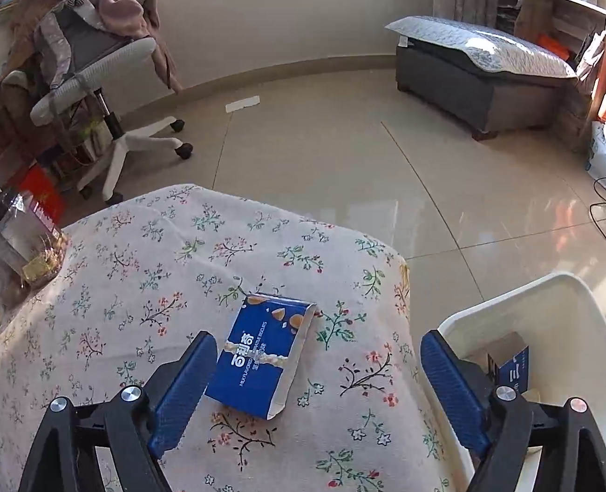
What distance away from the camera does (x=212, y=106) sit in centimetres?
130.8

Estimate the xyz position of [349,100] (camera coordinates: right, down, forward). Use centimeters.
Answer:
(18.9, -62.8, 111.1)

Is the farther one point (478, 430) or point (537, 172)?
point (537, 172)

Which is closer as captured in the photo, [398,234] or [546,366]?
[546,366]

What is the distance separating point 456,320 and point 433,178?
24.30 inches

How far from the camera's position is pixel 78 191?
3.186 feet

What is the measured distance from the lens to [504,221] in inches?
23.35

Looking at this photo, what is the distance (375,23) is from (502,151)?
1046mm

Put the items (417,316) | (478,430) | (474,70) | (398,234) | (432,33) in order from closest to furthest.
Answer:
1. (478,430)
2. (417,316)
3. (398,234)
4. (474,70)
5. (432,33)

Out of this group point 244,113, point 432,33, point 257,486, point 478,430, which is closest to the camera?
point 478,430

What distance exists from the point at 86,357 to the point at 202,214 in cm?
23.8

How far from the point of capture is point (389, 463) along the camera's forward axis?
0.144 m

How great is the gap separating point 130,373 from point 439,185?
77.8cm

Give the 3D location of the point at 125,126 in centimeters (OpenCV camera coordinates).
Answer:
(-112.4, -76.1, 144.5)

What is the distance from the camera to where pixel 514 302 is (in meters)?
0.221

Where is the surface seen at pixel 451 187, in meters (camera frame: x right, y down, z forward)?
(0.399, -0.163, 0.693)

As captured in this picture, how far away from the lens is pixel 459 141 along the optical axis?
831 mm

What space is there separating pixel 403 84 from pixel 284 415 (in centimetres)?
132.8

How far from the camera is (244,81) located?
1420mm

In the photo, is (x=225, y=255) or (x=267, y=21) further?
(x=267, y=21)

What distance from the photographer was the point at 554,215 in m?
0.578

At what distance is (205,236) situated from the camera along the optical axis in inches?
13.48

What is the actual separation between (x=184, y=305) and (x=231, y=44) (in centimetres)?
155.9
